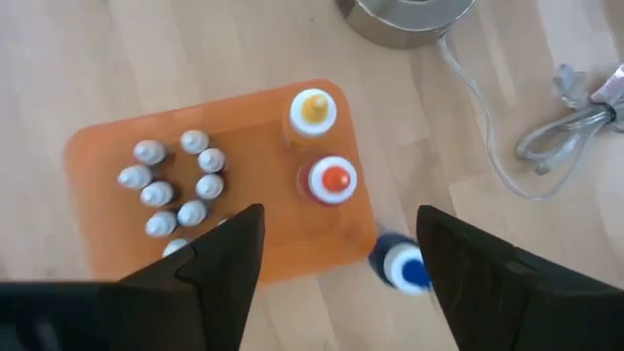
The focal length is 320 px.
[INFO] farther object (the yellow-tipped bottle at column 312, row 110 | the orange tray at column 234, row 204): orange tray
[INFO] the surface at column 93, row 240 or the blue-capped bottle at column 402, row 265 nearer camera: blue-capped bottle at column 402, row 265
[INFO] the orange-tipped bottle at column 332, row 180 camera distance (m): 0.176
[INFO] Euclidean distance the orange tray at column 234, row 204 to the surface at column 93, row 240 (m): 0.118
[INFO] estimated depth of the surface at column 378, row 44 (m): 0.287
